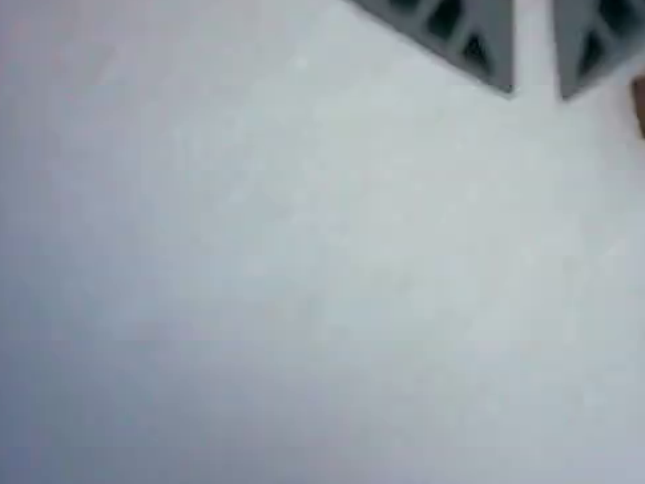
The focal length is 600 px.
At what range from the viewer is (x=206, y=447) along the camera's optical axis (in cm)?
16.9

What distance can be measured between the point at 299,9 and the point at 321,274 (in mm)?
107

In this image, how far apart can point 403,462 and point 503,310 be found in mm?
50

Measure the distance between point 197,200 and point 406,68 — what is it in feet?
0.28

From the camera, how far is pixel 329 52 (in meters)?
0.22

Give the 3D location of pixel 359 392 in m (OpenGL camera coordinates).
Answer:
(0.010, -0.042, -0.170)

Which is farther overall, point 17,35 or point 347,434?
point 17,35

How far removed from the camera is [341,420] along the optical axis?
167mm

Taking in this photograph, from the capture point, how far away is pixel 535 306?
172mm

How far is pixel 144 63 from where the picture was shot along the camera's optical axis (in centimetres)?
22.5

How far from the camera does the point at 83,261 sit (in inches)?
7.75

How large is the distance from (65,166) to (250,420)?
0.11 metres

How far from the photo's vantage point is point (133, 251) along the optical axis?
19.6cm

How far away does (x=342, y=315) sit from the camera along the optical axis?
179mm

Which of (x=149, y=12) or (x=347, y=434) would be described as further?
(x=149, y=12)

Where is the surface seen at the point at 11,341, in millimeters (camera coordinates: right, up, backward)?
(-94, -30, -189)

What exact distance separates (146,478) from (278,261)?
69mm

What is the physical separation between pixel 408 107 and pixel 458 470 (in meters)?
0.12

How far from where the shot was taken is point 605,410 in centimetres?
16.0

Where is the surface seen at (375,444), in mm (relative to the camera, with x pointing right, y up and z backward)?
(14, -54, -164)
